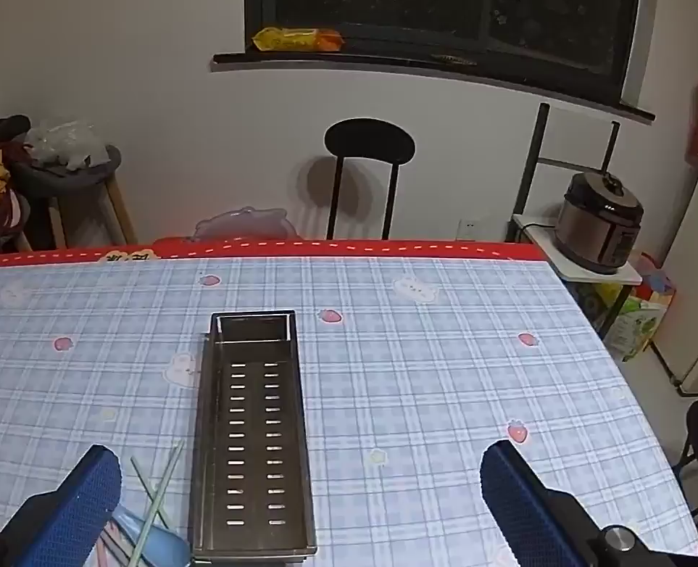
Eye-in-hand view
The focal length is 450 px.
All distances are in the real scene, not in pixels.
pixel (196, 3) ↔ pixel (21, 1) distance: 57 cm
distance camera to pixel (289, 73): 119 cm
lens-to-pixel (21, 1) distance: 87 cm
